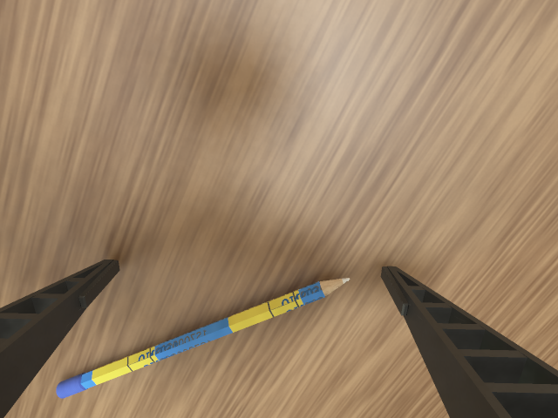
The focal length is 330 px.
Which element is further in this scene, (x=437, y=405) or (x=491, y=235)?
(x=437, y=405)

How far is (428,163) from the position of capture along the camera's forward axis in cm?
11.8

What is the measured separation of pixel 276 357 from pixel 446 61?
134 mm

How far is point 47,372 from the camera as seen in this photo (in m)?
0.149

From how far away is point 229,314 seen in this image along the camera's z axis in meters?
0.140

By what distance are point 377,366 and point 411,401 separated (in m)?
0.030

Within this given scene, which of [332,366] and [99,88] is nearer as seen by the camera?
[99,88]

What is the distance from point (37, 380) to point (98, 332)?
0.042m

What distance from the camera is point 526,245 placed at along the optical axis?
131 mm

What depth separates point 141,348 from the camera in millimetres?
145

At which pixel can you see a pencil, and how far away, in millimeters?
(199, 336), 136 millimeters

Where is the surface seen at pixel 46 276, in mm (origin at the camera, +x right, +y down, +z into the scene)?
(-92, 27, 131)

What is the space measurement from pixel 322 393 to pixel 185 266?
9.1cm

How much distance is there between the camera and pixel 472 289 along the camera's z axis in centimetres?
13.8

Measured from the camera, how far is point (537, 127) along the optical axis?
11.4 centimetres

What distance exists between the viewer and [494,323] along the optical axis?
0.476 ft

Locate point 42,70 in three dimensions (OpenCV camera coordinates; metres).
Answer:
(-0.074, -0.043, 0.103)
